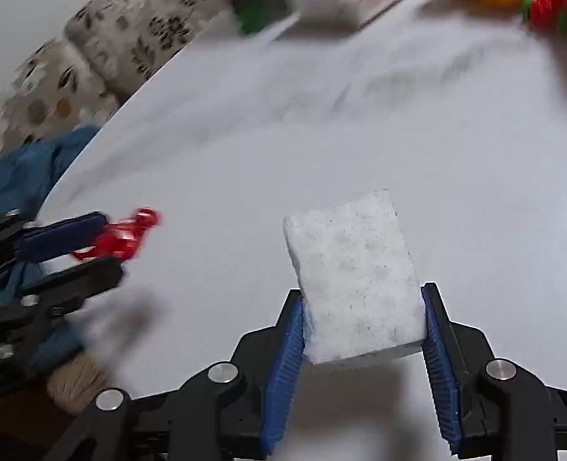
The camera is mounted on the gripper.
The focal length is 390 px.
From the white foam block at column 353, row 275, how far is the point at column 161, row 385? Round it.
About 0.13 meters.
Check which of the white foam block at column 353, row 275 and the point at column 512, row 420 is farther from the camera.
The white foam block at column 353, row 275.
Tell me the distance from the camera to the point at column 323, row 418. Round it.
About 0.14 meters.
